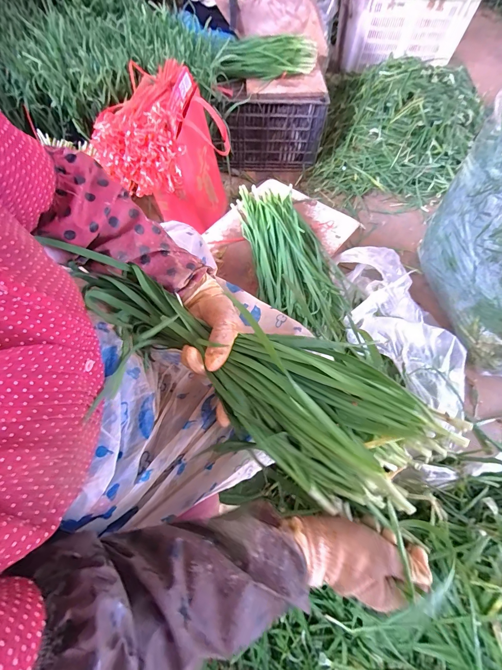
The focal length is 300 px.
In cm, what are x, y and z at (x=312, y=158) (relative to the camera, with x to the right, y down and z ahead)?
(25.2, -72.6, 124.1)

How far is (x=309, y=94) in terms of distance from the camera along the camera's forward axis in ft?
3.551

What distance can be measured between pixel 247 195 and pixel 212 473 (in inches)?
26.37

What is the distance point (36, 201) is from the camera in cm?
27.9

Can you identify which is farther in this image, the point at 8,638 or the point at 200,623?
the point at 200,623

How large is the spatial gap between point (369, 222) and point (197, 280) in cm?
101.4

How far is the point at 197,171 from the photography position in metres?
0.883

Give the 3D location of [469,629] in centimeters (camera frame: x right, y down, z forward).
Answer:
(31.0, 41.8, 42.8)

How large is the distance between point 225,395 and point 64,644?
21.1 centimetres

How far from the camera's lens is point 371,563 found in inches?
11.07

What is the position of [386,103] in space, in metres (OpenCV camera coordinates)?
(0.524, -0.893, 1.163)

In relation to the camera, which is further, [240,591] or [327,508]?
[327,508]

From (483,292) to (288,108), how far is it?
909mm

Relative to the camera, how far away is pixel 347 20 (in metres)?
1.447

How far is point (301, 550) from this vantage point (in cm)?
27.9

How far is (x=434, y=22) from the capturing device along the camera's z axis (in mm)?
1346

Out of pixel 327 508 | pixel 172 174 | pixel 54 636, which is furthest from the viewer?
pixel 172 174

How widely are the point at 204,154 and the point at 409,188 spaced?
0.822 metres

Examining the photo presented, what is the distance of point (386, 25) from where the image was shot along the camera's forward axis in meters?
1.341

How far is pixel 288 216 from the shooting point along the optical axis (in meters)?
0.743

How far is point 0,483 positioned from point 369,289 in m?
0.705

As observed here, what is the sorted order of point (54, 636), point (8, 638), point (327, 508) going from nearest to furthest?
point (8, 638)
point (54, 636)
point (327, 508)

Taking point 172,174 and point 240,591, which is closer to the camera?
point 240,591
